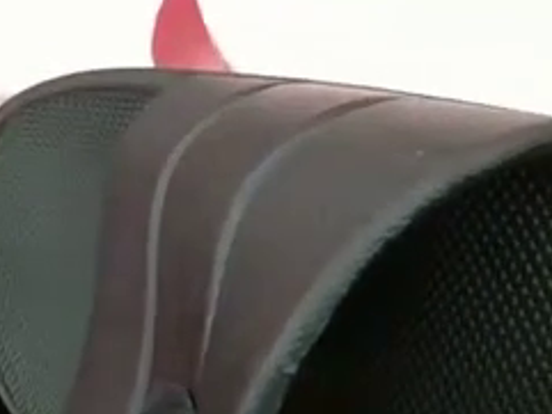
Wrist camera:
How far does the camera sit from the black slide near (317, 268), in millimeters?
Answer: From the viewpoint of this photo, the black slide near (317, 268) is 86 millimeters away.
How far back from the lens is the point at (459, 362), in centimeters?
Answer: The point at (459, 362) lies at roughly 12 centimeters from the camera.
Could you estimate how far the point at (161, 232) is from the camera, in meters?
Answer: In this image, the depth of the point at (161, 232) is roughly 0.13 meters.
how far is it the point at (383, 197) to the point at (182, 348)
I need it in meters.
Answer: Taking depth into account, the point at (383, 197) and the point at (182, 348) are 0.04 meters apart.
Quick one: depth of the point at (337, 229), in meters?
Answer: Looking through the camera, the point at (337, 229) is about 0.09 meters away.
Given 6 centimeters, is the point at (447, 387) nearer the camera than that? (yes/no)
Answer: No.
